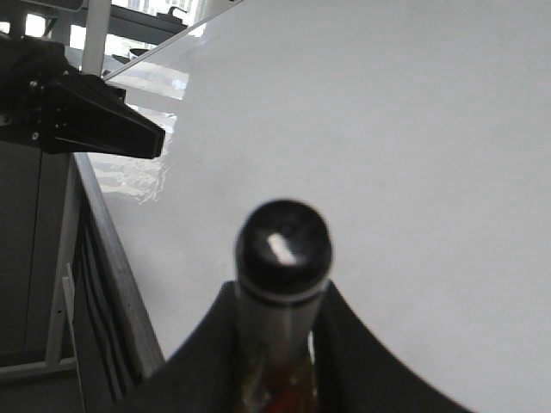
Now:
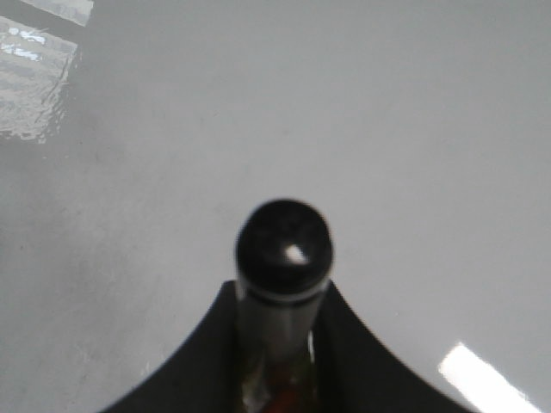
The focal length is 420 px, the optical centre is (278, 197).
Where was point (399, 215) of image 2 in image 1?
[499, 249]
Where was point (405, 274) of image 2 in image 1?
[511, 302]
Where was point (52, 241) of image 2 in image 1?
[204, 288]
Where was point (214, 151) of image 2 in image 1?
[322, 203]
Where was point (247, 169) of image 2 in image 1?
[353, 217]
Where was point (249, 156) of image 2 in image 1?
[353, 205]
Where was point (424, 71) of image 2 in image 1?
[507, 112]
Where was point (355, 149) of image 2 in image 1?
[449, 191]
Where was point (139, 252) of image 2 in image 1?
hidden
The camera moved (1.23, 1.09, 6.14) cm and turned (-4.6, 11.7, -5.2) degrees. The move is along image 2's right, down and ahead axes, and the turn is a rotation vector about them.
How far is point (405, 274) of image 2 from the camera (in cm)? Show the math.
Same point in image 1: (511, 302)
Lens distortion: small
With the camera's turn undone = (511, 302) rotated by (4.6, -11.7, 5.2) degrees = (398, 275)
Parallax in x = 398 - 405 = -7 px, too small to triangulate
Depth by eye ≈ 25.3 cm
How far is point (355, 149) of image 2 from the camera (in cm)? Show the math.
Same point in image 1: (449, 191)
Lens distortion: small
With the camera's turn undone = (449, 191) rotated by (4.6, -11.7, 5.2) degrees = (357, 169)
Parallax in y = 169 - 149 = 20 px
Pixels from centre = 169 - 197 = -28 px
Depth = (focal length * move down - pixels from centre * move ahead) / parallax = (420 * 1.09 - (-28) * 6.14) / 20 = (457.8 - (-171.92)) / 20 = 629.72 / 20 = 31.5 cm
